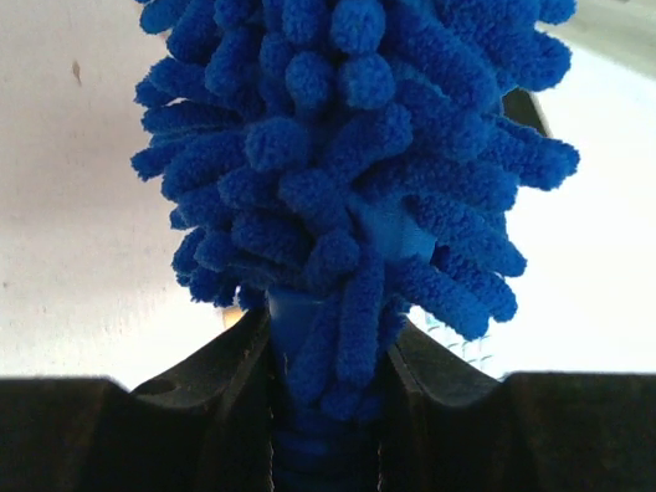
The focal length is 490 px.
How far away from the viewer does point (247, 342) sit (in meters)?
0.10

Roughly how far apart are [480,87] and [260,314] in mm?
70

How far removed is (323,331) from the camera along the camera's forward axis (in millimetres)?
93

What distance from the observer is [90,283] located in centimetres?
25.1

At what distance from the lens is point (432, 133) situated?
7.9 cm

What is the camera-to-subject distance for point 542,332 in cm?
31.9

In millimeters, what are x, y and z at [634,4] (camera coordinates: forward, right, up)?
(258, 166, 131)

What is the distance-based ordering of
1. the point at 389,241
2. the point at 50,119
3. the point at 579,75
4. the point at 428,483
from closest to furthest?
1. the point at 428,483
2. the point at 389,241
3. the point at 50,119
4. the point at 579,75

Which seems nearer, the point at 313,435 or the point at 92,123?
the point at 313,435

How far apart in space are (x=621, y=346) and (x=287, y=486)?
1.034ft

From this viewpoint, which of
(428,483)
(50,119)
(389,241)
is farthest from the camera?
(50,119)

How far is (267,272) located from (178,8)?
59 millimetres

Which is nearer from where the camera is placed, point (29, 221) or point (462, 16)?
point (462, 16)

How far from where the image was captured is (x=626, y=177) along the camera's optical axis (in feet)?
1.05

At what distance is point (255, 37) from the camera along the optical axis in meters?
0.09

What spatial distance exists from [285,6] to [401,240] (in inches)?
1.78

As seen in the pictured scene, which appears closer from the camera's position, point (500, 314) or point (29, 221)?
point (500, 314)

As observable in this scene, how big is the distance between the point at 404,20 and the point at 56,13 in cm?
22.4

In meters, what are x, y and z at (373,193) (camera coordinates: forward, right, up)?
(0.086, 0.008, 0.009)

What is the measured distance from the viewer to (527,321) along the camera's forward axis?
0.32m

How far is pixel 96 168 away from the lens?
24.5cm

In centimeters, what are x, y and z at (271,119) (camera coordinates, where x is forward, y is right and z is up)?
(8.1, -0.9, 2.1)

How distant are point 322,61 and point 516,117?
240 millimetres
